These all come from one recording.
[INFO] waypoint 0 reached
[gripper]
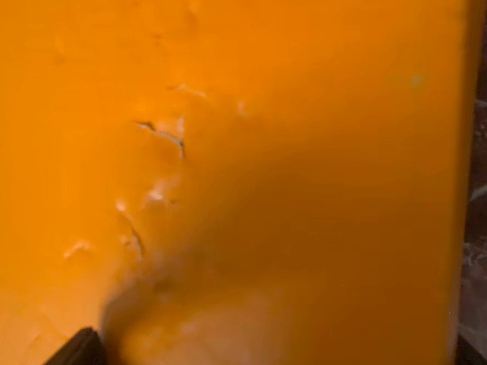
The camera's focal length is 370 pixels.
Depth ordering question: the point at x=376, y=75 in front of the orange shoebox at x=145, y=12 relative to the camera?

Yes.

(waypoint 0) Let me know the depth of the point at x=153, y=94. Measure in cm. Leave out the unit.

8.7

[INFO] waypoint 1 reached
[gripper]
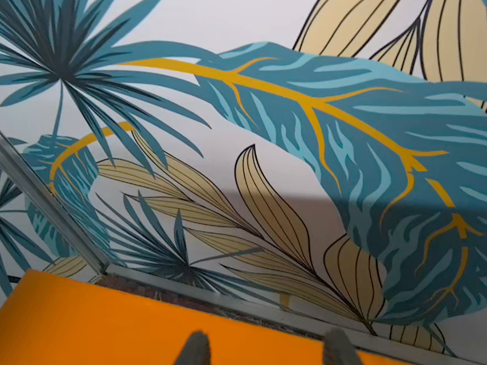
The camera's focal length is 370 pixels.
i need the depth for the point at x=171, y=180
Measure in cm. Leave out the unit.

59.0

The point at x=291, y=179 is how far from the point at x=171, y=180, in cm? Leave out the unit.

21.5

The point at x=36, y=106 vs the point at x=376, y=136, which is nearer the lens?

point at x=376, y=136

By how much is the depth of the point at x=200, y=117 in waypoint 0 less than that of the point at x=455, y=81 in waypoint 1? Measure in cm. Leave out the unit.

20.8

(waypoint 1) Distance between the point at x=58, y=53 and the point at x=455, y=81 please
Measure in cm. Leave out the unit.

48.8

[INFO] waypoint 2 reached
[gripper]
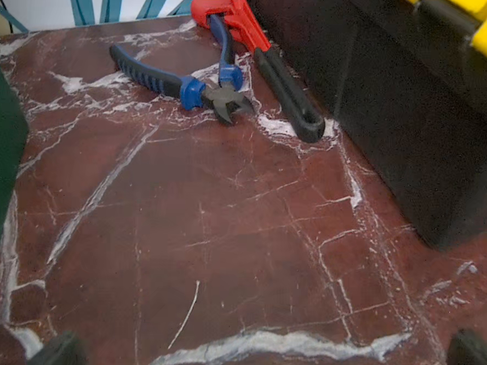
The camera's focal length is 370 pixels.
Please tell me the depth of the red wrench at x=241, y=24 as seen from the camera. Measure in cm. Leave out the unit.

34.9

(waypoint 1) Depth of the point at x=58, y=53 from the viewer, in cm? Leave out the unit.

50.5

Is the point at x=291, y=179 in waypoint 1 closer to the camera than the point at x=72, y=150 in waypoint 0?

No.

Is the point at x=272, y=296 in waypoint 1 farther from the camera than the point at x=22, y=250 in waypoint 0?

Yes.

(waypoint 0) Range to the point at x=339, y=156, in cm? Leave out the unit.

6.6

